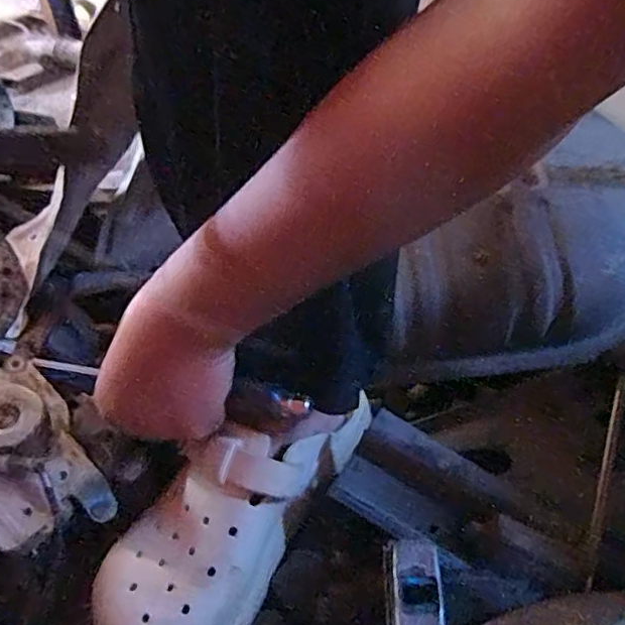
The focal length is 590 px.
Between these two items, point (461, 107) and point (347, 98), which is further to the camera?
point (347, 98)

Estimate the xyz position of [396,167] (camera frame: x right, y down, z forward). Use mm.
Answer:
(31, -52, 215)

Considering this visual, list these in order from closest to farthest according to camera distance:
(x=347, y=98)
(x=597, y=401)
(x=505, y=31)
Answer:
(x=505, y=31) → (x=347, y=98) → (x=597, y=401)

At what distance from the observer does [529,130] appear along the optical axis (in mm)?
193

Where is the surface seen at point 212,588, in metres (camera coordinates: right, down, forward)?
(-0.059, 0.164, 0.339)

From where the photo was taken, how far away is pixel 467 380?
49.8 cm

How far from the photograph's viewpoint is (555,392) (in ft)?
1.547

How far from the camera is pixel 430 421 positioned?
48.1 centimetres

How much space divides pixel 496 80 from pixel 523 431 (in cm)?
33.7

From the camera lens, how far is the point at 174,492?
38.9cm

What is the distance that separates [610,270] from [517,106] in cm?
33.3

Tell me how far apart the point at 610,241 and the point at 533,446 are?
0.173m

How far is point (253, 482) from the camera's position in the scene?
363 mm

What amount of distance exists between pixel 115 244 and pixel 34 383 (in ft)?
0.560

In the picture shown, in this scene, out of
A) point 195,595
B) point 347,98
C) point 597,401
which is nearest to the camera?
point 347,98

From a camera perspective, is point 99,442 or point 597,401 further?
point 597,401

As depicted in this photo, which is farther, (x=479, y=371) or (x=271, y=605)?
(x=479, y=371)

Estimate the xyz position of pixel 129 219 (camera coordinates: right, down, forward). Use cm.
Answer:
(-16.7, -8.4, 55.1)

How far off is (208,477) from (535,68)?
293mm

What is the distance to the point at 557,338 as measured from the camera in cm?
47.8

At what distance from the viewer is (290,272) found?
0.266 m

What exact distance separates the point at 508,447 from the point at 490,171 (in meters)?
0.306

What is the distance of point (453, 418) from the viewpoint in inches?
18.88
